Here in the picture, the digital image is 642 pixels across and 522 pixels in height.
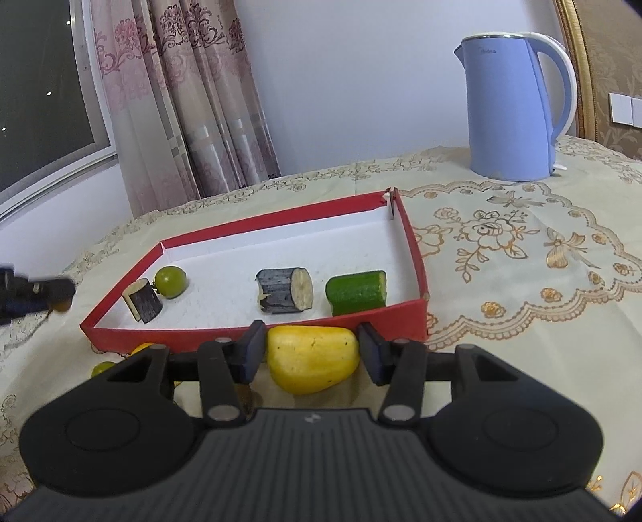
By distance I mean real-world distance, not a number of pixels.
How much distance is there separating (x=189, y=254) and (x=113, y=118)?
78.2 cm

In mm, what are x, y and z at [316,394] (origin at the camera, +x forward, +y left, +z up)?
(159, -3, -80)

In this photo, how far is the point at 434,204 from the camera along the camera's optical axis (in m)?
0.350

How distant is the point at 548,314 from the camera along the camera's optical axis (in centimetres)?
15.5

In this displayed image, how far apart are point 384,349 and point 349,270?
0.169 m

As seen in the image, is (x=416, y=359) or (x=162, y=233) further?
(x=162, y=233)

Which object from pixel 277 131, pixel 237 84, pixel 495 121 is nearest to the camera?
pixel 495 121

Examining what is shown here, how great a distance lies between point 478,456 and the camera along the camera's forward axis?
0.039 metres

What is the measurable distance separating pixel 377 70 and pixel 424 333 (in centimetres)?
106.0

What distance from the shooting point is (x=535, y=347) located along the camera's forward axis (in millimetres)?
139

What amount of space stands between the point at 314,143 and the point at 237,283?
1068 mm

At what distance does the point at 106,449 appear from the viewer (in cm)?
3.8

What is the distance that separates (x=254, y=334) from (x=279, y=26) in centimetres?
134.0

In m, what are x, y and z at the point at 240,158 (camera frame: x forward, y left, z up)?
(1.112, 0.276, 0.376)

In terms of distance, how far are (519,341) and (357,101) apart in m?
1.095

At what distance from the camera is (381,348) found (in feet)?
0.319

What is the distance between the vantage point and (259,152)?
1144mm

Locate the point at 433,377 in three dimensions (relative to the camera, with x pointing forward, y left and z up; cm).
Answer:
(8.5, -3.9, -3.9)

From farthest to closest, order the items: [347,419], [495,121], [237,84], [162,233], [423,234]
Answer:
[237,84], [162,233], [495,121], [423,234], [347,419]

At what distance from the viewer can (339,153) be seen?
1.191 metres

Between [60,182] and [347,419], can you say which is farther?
[60,182]

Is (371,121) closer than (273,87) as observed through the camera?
Yes

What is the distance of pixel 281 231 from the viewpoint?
0.351 meters
